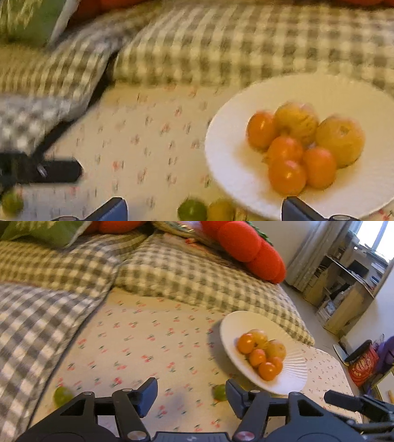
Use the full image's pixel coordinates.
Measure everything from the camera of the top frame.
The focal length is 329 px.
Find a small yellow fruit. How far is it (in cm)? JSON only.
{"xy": [221, 213], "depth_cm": 28.7}
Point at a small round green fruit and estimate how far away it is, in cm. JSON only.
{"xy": [192, 211], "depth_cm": 29.5}
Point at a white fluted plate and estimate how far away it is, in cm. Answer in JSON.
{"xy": [374, 109], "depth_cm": 32.5}
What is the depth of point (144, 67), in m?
0.50
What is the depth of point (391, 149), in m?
0.28
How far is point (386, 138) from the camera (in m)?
0.29
